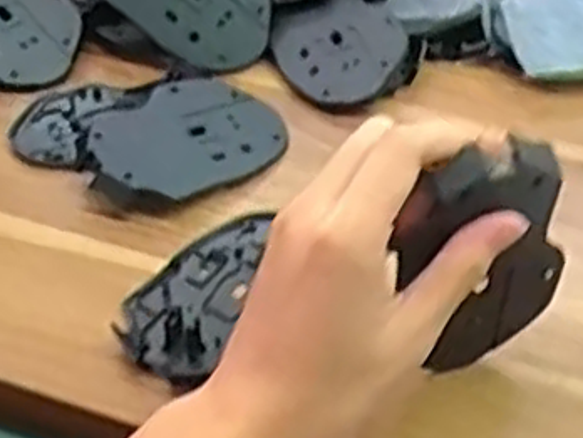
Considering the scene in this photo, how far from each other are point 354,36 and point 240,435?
0.33 meters

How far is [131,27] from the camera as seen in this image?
625 mm

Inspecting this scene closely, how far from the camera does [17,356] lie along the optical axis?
458 millimetres

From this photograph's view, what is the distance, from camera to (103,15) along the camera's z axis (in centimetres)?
64.2

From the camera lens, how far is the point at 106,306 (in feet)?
1.53

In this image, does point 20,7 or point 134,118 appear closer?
point 134,118

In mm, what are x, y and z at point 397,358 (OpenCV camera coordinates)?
(38, 50, 367)

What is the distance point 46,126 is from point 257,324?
26.0cm

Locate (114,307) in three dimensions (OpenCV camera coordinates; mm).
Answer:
(-80, 40, 468)

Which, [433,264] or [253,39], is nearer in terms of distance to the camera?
[433,264]

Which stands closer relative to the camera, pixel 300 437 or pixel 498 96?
pixel 300 437

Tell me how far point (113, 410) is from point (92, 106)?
0.23 meters

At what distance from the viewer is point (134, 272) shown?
0.49 metres

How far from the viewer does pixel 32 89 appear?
23.78 inches

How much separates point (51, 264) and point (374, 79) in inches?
8.66

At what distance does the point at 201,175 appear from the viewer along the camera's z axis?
21.21 inches

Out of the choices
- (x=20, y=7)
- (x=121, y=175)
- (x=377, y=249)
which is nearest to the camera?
(x=377, y=249)

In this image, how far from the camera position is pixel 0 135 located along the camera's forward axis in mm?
575

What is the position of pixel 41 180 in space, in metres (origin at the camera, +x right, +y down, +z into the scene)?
(-0.135, -0.021, 0.558)

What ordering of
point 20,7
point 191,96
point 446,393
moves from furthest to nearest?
point 20,7 → point 191,96 → point 446,393

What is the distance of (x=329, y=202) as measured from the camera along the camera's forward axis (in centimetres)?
36.3

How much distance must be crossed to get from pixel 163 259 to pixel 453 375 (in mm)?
152

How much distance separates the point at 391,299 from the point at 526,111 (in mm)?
286
